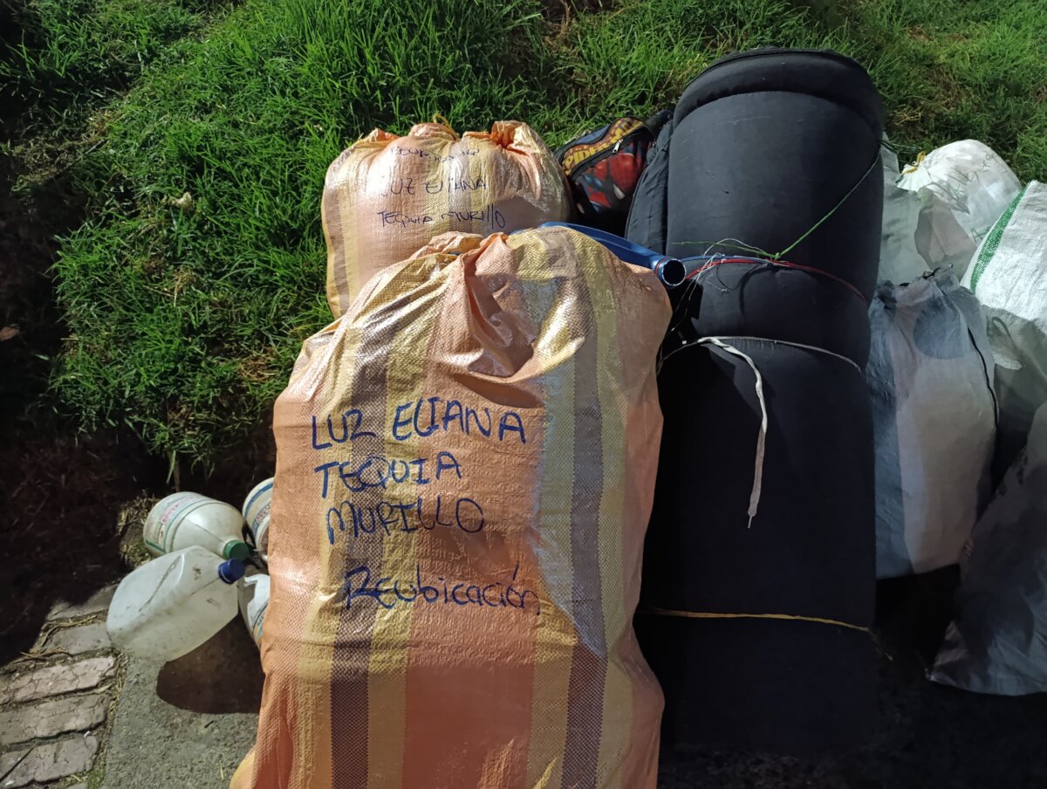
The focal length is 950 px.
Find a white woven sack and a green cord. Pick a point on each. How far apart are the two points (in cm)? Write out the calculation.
White woven sack: at (928, 421), depth ≈ 171.3 cm
Green cord: at (805, 234), depth ≈ 157.2 cm
Difference in the image plane ≈ 41.3 cm
Depth difference = 171.3 - 157.2 = 14.1 cm
Total distance = sqrt(difference in the image plane^2 + depth difference^2) = sqrt(41.3^2 + 14.1^2) = 43.6 cm
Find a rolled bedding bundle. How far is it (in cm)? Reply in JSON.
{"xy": [763, 548], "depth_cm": 145.4}
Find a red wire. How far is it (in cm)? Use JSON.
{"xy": [776, 264], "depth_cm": 156.0}
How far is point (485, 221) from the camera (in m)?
1.77
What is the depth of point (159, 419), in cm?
210.1
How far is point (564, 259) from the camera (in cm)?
143.9
